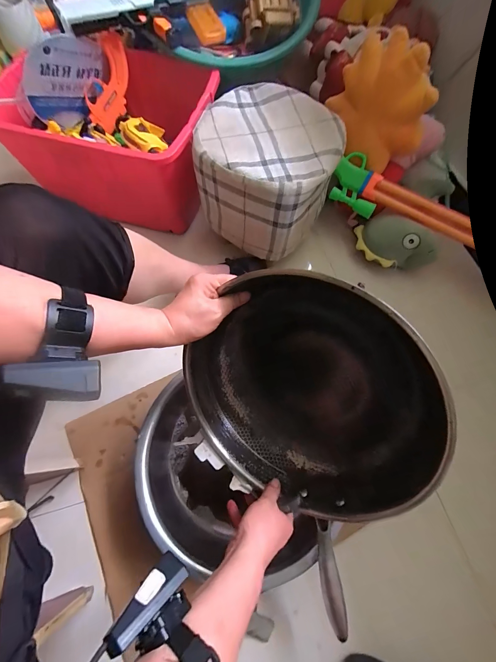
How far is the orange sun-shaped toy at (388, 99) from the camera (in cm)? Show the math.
Edge pixels: (417, 40), (345, 154)
Physical span ~ 29.8 cm
Span in the image = sqrt((417 - 345)**2 + (154 - 40)**2) = 135 px
Focal length ~ 280 px
Distance = focal length * physical span / span in the image = 280 * 29.8 / 135 = 61.8 cm
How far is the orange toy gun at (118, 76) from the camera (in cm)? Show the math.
Edge pixels: (113, 31), (105, 133)
Physical span ~ 24.9 cm
Span in the image = sqrt((113 - 105)**2 + (133 - 31)**2) = 102 px
Distance = focal length * physical span / span in the image = 280 * 24.9 / 102 = 68.4 cm
